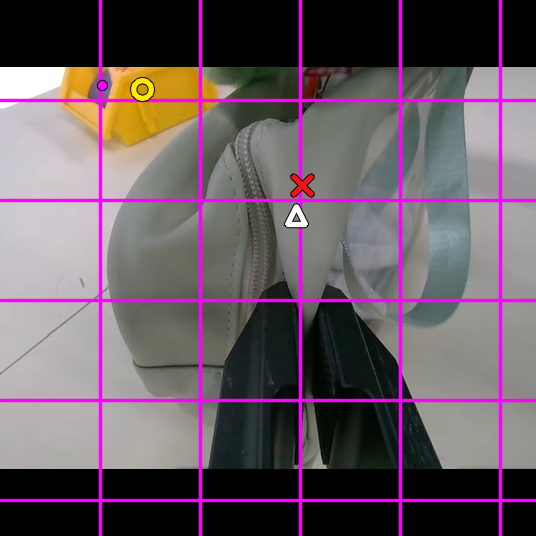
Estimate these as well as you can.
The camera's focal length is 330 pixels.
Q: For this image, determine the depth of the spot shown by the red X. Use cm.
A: 8 cm
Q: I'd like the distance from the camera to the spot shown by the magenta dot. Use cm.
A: 39 cm
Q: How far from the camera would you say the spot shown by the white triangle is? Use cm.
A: 8 cm
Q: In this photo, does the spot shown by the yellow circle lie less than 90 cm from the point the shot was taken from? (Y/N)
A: Y
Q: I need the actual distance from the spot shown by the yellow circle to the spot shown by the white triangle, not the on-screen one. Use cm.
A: 36 cm
